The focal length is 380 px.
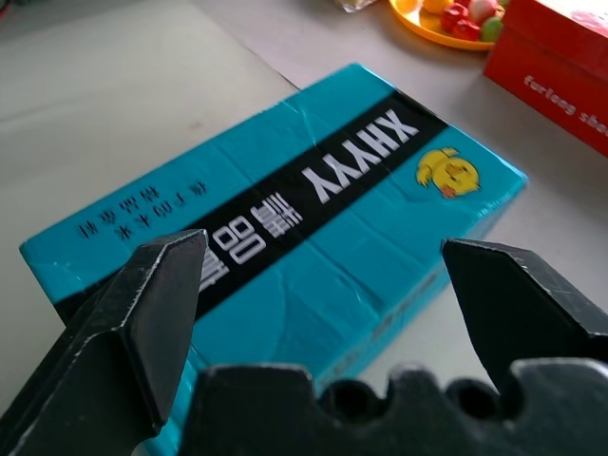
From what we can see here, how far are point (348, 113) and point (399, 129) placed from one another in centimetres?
3.0

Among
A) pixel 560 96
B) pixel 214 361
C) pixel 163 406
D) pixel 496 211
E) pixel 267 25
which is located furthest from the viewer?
pixel 267 25

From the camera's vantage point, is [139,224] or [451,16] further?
[451,16]

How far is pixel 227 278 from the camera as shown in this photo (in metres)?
0.15

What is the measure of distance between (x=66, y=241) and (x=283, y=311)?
0.10m

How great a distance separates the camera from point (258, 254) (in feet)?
0.53

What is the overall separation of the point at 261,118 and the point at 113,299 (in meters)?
0.16

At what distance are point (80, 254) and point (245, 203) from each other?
0.07 metres

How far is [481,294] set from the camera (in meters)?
0.08

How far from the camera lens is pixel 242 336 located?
0.14 meters

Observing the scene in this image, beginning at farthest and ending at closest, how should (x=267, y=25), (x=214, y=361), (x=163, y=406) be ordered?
(x=267, y=25), (x=214, y=361), (x=163, y=406)

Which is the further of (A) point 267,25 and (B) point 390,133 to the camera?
(A) point 267,25

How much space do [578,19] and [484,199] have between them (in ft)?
0.74

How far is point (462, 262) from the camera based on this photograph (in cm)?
9.1

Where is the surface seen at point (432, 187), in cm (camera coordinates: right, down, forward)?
(6.4, -1.9, 18.1)

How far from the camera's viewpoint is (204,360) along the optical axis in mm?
133

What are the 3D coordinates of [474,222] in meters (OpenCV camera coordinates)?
(0.080, -0.002, 0.171)

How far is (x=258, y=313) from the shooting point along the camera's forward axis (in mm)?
146

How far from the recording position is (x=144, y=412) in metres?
0.07

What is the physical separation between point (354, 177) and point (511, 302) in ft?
0.39

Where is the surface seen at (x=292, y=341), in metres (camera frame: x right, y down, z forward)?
(-0.003, 0.043, 0.140)

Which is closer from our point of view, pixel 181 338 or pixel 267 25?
pixel 181 338

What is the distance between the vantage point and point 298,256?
160mm
